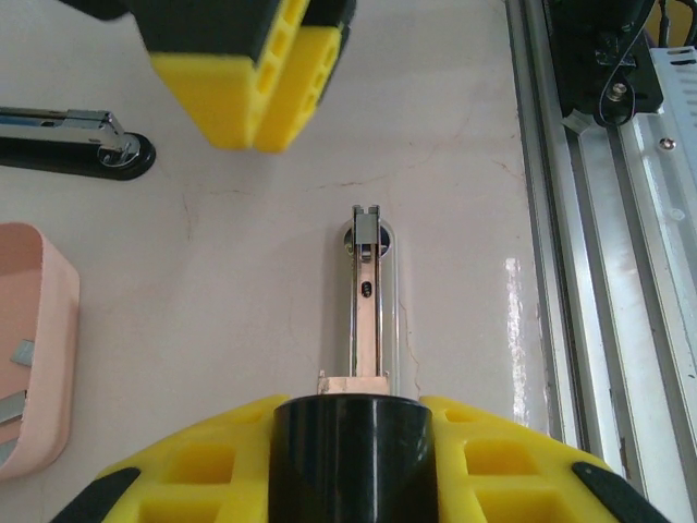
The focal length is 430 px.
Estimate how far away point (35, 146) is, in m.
0.29
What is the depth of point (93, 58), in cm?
34.3
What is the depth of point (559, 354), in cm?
23.8
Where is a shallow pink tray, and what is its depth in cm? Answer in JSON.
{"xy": [27, 299], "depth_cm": 25.3}
